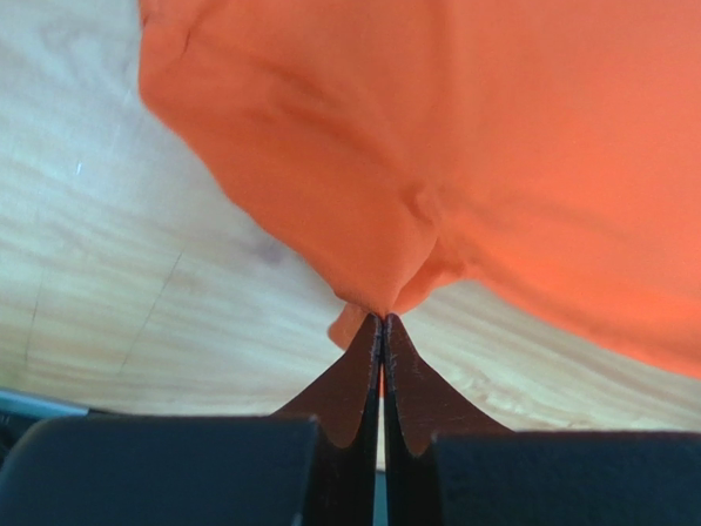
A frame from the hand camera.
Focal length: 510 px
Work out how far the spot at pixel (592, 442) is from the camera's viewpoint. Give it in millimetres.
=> 31
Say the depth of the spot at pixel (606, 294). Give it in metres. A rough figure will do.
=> 0.34
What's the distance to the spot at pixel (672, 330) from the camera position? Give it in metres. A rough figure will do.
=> 0.37
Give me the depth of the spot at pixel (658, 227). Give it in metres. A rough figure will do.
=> 0.33
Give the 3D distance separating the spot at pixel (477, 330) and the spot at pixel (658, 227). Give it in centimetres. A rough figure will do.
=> 15
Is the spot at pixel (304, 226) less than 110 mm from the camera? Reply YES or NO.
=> NO
